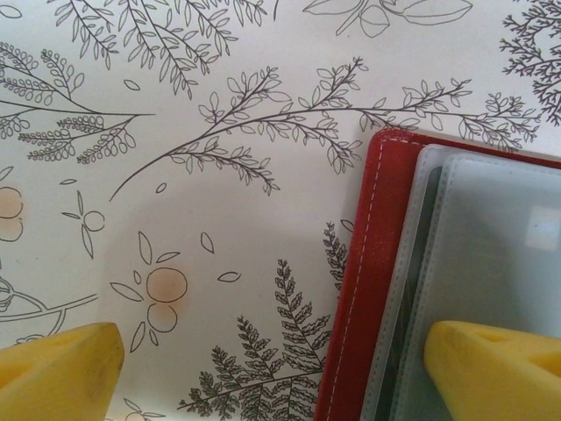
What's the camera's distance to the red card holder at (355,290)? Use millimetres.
98 mm

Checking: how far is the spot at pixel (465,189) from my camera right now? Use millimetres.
89 mm

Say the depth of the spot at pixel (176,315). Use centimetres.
10.4 cm

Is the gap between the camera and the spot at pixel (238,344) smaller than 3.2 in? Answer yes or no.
no

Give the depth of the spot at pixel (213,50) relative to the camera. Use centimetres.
10.6 cm

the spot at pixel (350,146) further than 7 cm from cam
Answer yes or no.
yes

